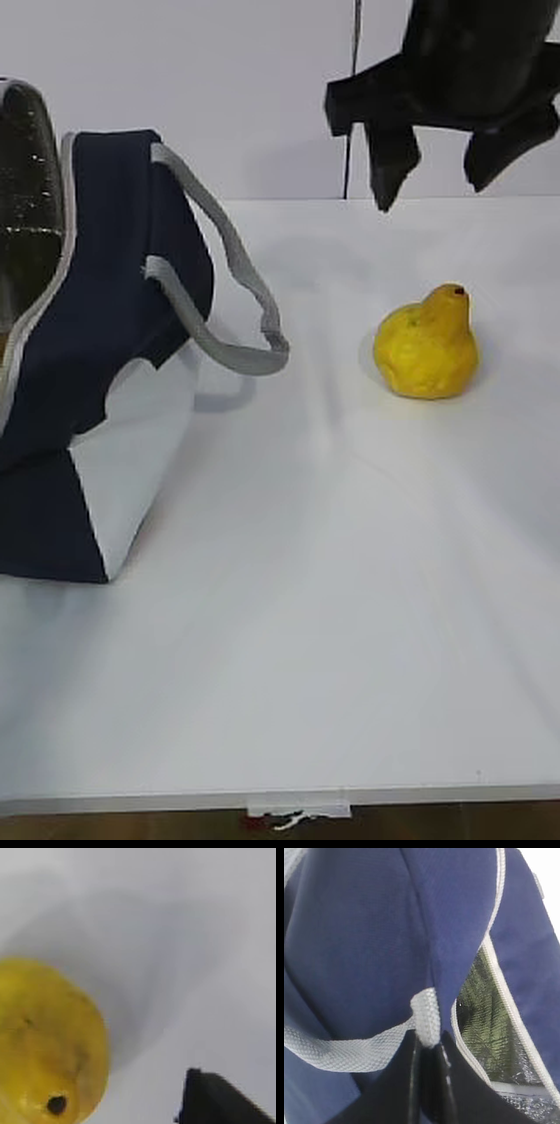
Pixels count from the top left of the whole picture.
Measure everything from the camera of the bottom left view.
Query: If I'm looking through this camera, how far away is the pear located at (10, 1041)? A rough figure will do. Use a full sentence.
Result: The z-distance from the camera to the pear located at (10, 1041) is 219 mm.
Query: How far does point (234, 890) lie from the point of view of this shot? A rough figure will do. Use a full sentence.
Result: The camera sees point (234, 890) at a depth of 299 mm.
Query: Measure how far point (55, 894) and the pear located at (10, 1041) are from each other. A rough figure will do. Use a full sentence.
Result: As the crow flies, point (55, 894) to the pear located at (10, 1041) is 89 mm.
Query: Depth to point (275, 989), please. A rough figure will do. Use a full sentence.
Result: In this image, the depth of point (275, 989) is roughly 300 mm.
